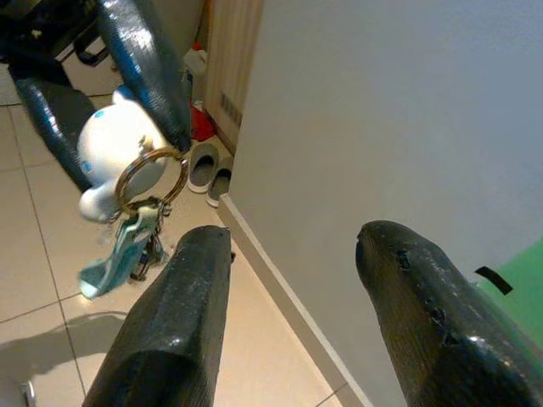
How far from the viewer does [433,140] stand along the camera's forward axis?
1.566 feet

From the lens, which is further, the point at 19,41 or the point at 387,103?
the point at 387,103

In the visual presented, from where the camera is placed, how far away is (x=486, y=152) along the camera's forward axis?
0.423 m

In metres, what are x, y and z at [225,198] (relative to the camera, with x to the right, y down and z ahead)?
(-0.145, -0.012, 1.061)

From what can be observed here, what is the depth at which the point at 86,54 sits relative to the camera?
0.142m

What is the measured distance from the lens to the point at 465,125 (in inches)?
17.20

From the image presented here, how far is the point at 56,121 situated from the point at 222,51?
1.149 meters

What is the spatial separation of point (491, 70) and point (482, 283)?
0.272 metres

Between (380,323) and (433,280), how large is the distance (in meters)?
0.029

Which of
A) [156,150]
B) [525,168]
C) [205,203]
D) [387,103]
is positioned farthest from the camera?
[205,203]

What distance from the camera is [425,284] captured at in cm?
6.6

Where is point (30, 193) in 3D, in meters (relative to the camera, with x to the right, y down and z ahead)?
(-0.741, -0.029, 1.044)

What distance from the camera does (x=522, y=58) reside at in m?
0.370

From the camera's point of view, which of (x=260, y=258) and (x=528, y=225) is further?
(x=260, y=258)

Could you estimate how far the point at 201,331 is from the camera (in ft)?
0.197

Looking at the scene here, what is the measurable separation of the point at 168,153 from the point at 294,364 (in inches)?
33.97

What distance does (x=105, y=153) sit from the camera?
10.1 centimetres
